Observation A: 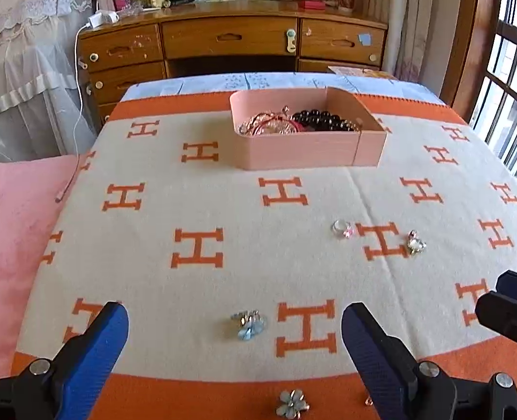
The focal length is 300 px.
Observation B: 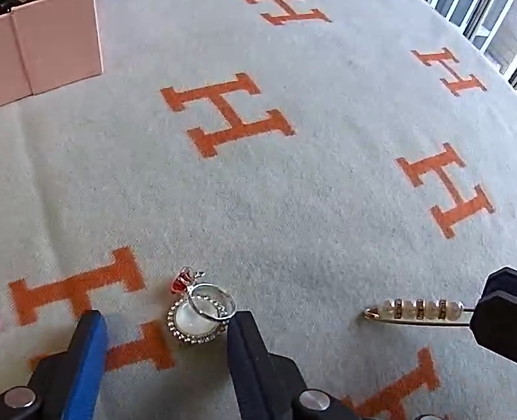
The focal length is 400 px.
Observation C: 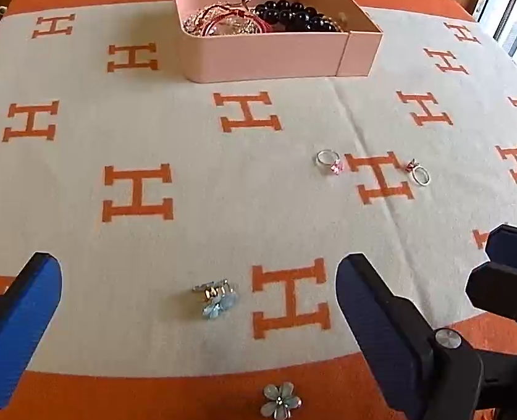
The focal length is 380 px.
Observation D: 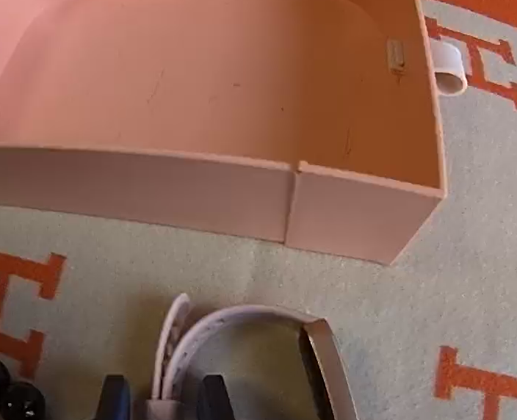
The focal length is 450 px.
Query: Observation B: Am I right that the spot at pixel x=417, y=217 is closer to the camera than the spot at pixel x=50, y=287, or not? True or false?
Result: false
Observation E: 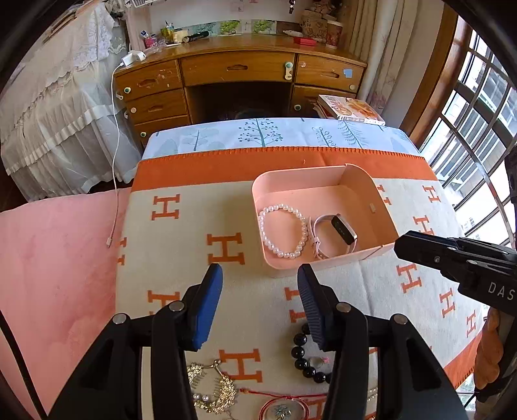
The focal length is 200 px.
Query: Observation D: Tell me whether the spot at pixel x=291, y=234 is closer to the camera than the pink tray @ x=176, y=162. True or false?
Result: false
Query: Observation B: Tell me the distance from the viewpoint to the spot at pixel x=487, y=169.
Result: Depth: 20.4 centimeters.
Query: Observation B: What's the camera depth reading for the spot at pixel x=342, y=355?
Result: 13.4 centimeters from the camera.
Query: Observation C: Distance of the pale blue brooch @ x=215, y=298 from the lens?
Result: The depth is 19.9 centimeters.
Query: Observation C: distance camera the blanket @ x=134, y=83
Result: That's 29.2 centimeters.
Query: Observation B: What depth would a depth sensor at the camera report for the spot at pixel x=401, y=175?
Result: 18.3 centimeters, roughly.
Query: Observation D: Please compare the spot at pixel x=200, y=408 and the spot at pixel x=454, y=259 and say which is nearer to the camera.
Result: It's the spot at pixel x=200, y=408.
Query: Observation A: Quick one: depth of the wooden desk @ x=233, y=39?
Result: About 94.9 centimeters from the camera.
